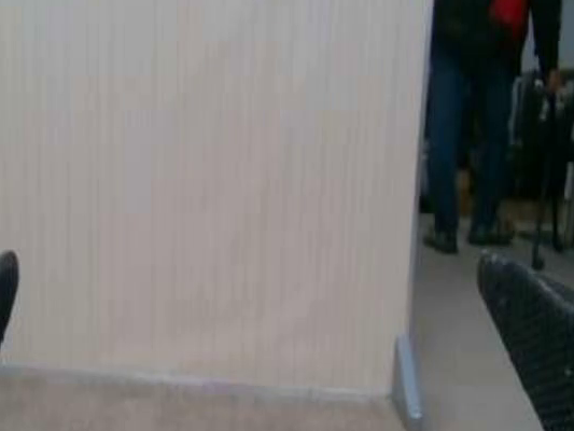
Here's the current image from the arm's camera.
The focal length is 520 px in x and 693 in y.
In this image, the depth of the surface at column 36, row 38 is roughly 103.9 cm.
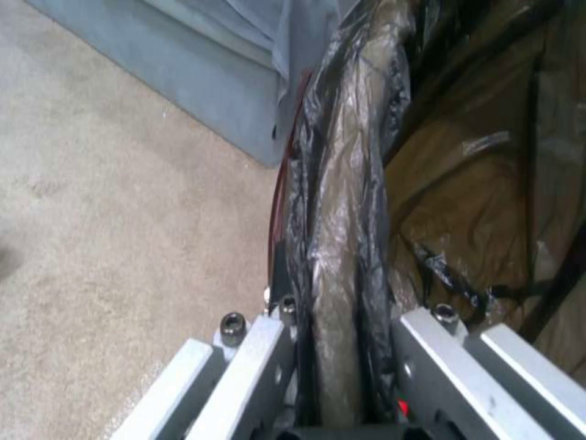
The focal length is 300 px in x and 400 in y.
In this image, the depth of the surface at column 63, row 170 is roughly 54.1 cm.
